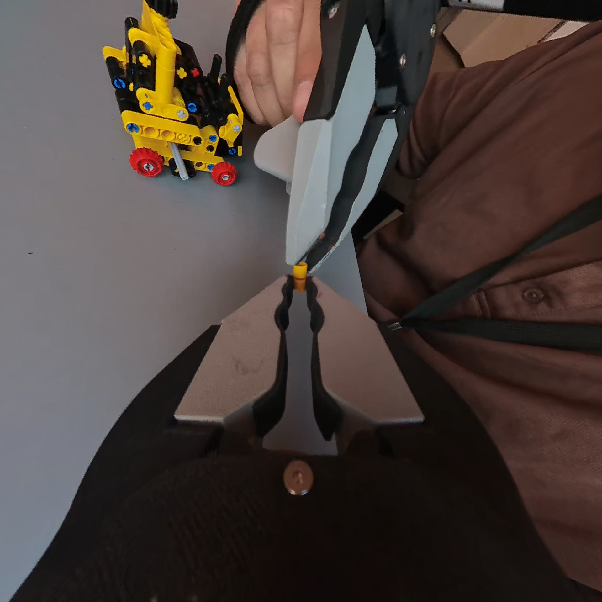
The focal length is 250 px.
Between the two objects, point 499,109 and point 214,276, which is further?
point 499,109

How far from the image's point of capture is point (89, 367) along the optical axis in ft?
0.382

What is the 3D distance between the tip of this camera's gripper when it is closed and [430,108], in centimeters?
30.1

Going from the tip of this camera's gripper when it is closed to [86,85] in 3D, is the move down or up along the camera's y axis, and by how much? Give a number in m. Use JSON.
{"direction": "up", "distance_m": 0.119}

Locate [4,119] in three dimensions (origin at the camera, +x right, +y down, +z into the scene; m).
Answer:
(-0.150, -0.092, 0.128)

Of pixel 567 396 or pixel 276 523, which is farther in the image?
pixel 567 396

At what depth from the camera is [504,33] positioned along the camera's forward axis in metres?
3.214

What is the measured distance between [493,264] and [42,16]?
0.353 metres

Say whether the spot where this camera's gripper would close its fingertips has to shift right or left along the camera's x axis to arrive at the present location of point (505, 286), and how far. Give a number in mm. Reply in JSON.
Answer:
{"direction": "right", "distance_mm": 160}

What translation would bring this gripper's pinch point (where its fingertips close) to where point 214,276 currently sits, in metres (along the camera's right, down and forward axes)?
(-0.056, -0.001, 0.012)

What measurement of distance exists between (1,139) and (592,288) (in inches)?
13.61

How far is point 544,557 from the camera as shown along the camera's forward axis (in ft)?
0.142

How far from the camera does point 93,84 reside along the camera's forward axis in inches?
6.25

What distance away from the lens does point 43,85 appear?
0.469 ft

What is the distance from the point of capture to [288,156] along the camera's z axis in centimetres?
13.0

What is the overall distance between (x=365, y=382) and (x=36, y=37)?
261 mm

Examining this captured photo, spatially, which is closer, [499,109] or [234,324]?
[234,324]

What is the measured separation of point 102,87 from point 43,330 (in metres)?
0.158

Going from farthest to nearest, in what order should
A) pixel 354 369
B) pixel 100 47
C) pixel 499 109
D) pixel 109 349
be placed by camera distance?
pixel 499 109, pixel 100 47, pixel 109 349, pixel 354 369

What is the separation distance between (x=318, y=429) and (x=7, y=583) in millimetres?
141

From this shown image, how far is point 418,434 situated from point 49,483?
138 millimetres

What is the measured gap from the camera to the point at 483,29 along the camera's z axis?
132.67 inches

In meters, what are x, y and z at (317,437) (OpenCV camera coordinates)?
(0.011, 0.091, 0.168)

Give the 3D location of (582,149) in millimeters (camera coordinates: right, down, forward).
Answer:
(206, -111, 185)

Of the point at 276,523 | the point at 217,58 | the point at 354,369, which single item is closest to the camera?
the point at 276,523

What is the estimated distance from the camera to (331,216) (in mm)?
143

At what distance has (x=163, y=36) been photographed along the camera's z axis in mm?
114
